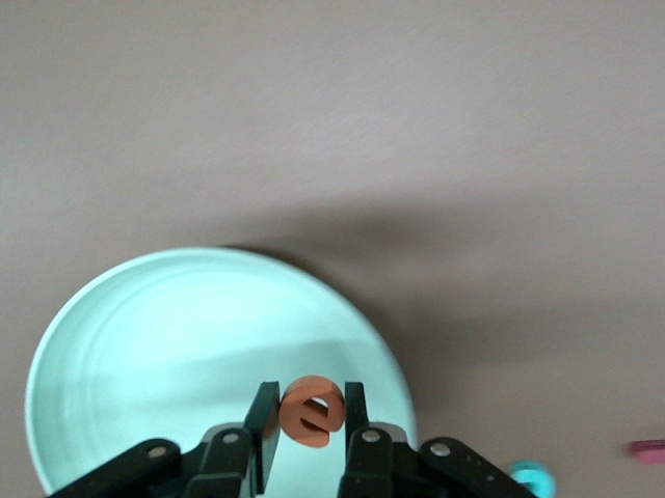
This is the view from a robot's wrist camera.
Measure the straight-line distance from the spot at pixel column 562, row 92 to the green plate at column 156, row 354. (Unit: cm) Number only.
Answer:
24.4
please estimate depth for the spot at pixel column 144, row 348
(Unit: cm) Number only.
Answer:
21.5
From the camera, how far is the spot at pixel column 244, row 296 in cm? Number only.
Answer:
20.4
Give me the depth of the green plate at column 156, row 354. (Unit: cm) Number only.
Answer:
21.6
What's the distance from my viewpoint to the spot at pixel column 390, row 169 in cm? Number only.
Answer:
19.9
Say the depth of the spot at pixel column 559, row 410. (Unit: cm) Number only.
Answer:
21.6
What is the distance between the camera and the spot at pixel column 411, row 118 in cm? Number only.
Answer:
19.5
